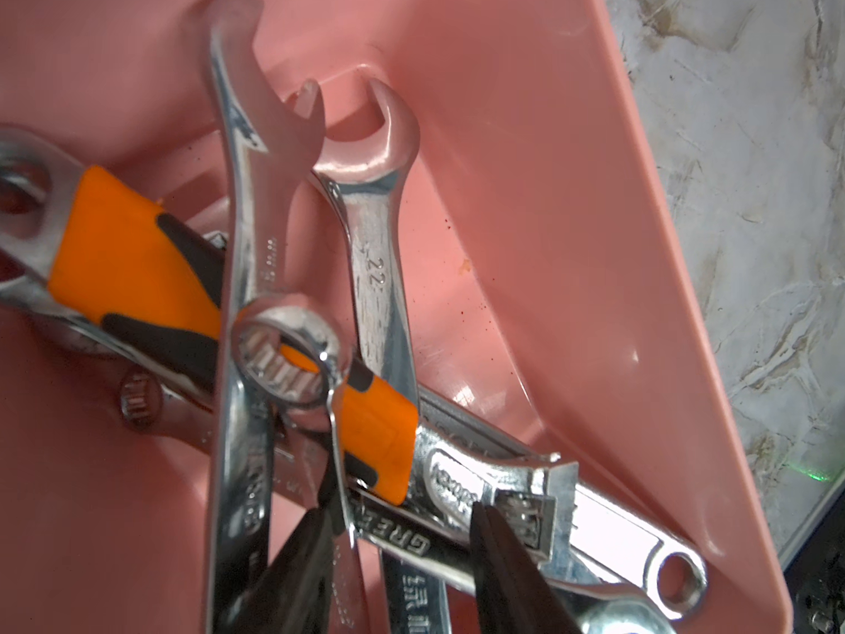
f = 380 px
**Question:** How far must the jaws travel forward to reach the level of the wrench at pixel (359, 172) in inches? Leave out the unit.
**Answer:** 2.5

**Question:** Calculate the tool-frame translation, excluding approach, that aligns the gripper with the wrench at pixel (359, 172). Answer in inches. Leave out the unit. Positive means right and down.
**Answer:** -0.6, -2.8

